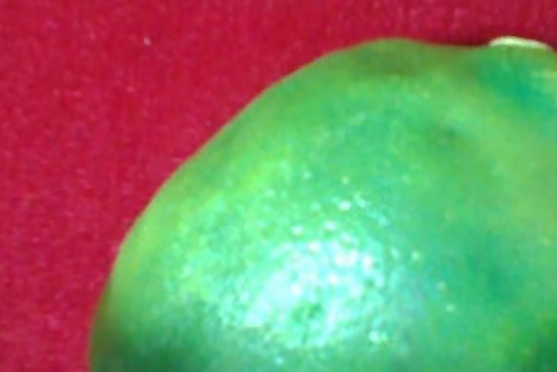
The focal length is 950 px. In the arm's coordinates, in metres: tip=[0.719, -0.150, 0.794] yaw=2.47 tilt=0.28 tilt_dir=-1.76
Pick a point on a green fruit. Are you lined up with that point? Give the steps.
Green fruit: at (386, 281)
Spot straight below the gripper: (268, 339)
Gap right in the image ≈ 0.014 m
Gap up in the image ≈ 0.011 m
Image right, in the arm's axes = (cos(yaw), sin(yaw)) = (cos(2.47), sin(2.47)) = (-0.783, 0.622)
Image up, in the arm's axes = (-sin(yaw), cos(yaw)) = (-0.622, -0.783)
Move = gap right * image right + gap up * image up = 0.014 * (-0.783, 0.622) + 0.011 * (-0.622, -0.783) = (-0.018, 0.000) m
Target = tip + move = (0.719, -0.150) + (-0.018, 0.000) = (0.701, -0.150) m
Distance to move = sqrt((-0.018)^2 + 0.000^2) = 0.018 m
Lined up (within 0.02 m)? 0.018 < 0.02, so yes
